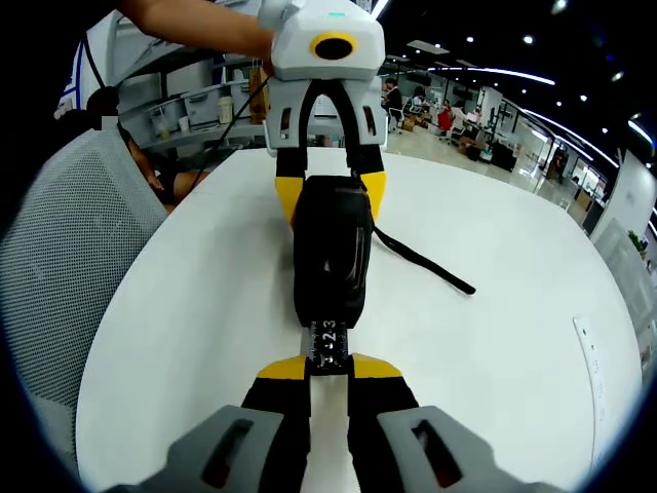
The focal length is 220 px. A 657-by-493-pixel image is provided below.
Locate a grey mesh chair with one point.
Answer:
[72, 267]

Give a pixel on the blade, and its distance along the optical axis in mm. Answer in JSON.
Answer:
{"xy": [329, 337], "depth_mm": 123}

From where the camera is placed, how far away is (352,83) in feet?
0.44

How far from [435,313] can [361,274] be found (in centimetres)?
9.3

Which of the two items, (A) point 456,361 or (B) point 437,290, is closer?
(A) point 456,361

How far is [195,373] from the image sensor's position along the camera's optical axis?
11.5cm

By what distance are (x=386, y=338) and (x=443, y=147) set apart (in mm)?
4647

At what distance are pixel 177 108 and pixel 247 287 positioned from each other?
4.779ft

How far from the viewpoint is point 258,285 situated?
0.18 metres

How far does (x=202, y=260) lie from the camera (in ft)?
0.63

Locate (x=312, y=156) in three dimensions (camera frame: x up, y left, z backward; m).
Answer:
(0.194, 0.040, -0.406)

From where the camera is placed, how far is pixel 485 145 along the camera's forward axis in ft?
11.19

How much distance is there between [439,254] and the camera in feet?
0.73

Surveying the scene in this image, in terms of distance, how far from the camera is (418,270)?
0.20 m

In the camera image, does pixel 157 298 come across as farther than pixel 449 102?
No

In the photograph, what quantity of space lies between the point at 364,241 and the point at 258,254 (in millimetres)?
124

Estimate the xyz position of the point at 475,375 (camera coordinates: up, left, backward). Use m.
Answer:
(-0.097, -0.114, -0.123)

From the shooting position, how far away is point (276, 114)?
0.449ft

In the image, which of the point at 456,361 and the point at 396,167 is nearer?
the point at 456,361
